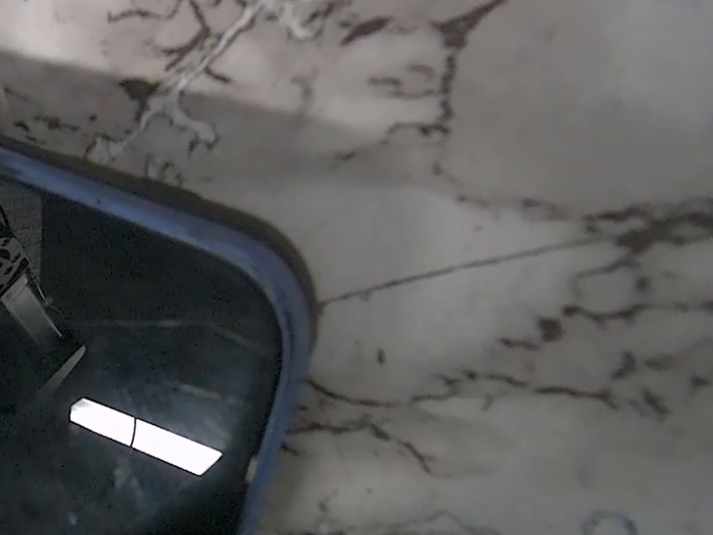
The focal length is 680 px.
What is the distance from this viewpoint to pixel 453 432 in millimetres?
98

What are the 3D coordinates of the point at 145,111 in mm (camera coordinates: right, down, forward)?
(-30, -21, 95)

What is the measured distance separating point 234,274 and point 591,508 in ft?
0.170

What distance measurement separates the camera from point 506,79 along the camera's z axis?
9.1 cm

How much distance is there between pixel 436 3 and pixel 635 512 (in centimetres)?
6.2

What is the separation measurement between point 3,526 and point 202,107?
70 millimetres

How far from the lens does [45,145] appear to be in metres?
0.097

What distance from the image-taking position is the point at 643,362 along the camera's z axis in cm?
9.5

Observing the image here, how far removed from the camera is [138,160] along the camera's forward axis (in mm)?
96

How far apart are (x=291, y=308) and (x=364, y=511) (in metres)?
0.030

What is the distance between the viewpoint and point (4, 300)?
0.091 meters

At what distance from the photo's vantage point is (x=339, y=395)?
9.8 centimetres

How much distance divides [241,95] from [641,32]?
0.044 m

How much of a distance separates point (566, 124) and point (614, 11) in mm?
12

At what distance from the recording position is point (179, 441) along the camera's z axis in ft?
0.304

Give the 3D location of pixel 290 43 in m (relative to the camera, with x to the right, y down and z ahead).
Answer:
(-0.009, -0.027, 0.092)

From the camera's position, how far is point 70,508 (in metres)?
0.096

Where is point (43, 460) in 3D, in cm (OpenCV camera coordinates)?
(-4.7, 2.8, 9.5)
